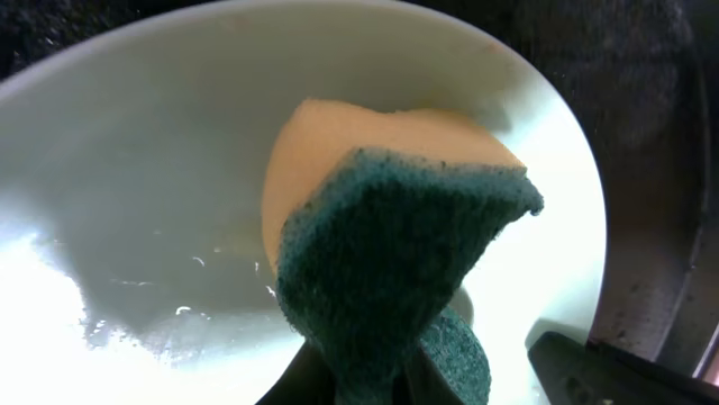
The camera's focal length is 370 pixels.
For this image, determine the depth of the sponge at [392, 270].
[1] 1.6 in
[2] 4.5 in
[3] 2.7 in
[3] 2.7 in
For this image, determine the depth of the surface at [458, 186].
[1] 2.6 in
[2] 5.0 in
[1] 2.6 in
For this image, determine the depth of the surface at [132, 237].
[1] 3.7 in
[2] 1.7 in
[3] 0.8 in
[1] 3.7 in
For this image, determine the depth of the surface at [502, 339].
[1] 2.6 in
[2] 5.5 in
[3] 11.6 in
[2] 5.5 in
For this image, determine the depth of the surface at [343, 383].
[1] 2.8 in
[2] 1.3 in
[1] 2.8 in
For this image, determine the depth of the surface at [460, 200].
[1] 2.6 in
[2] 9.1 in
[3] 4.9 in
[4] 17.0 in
[1] 2.6 in
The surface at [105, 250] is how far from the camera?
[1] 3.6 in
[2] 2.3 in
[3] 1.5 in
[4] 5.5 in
[1] 3.6 in
